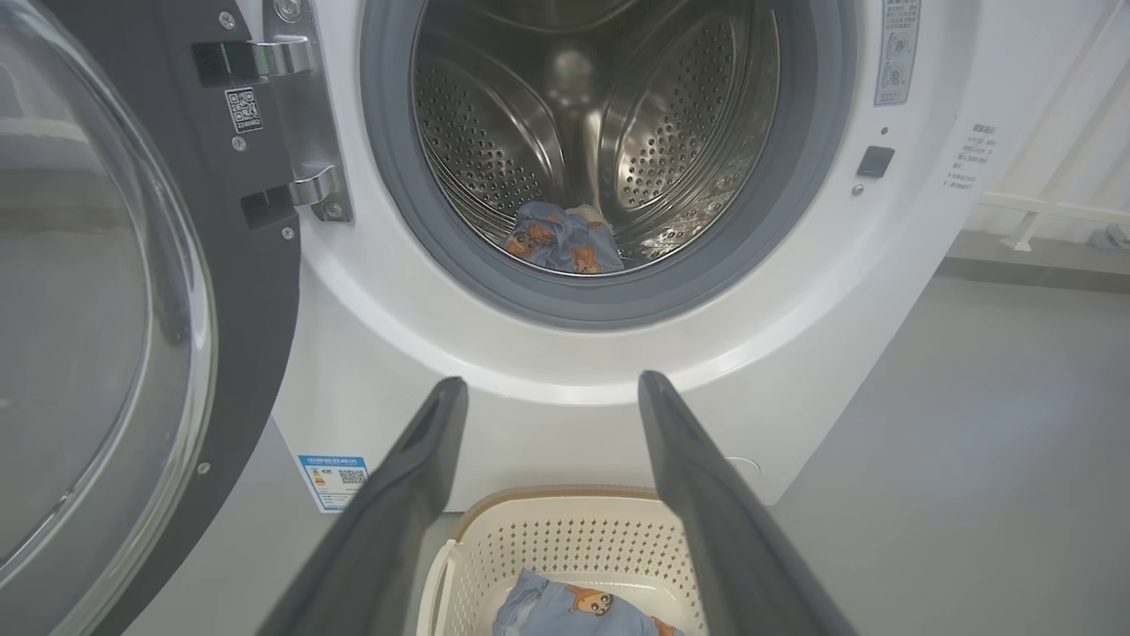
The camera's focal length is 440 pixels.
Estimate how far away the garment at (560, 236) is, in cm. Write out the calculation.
Actual span ≈ 12.8 cm
Edges: (510, 233), (614, 241)
Span in the image = sqrt((614 - 510)^2 + (241 - 233)^2) = 104 px
Depth = focal length * actual span / span in the image = 440 * 12.8 / 104 = 54.2 cm
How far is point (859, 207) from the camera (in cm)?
35.5
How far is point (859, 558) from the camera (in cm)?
53.8
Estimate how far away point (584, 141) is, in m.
0.669
